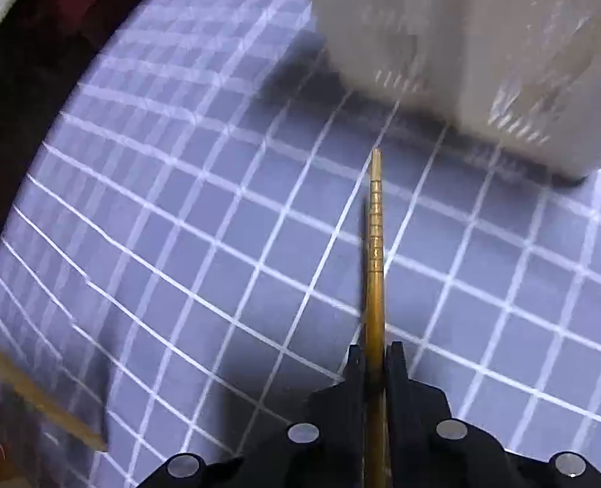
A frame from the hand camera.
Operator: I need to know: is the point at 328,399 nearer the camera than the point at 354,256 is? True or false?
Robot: true
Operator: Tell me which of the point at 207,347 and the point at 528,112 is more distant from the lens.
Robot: the point at 207,347
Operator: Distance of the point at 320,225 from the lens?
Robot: approximately 17.0 centimeters
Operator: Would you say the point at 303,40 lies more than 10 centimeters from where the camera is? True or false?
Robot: true
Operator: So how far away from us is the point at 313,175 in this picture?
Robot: approximately 17.7 centimeters
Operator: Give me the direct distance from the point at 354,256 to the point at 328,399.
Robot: approximately 7.7 centimeters
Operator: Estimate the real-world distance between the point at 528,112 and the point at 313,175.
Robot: approximately 9.8 centimeters
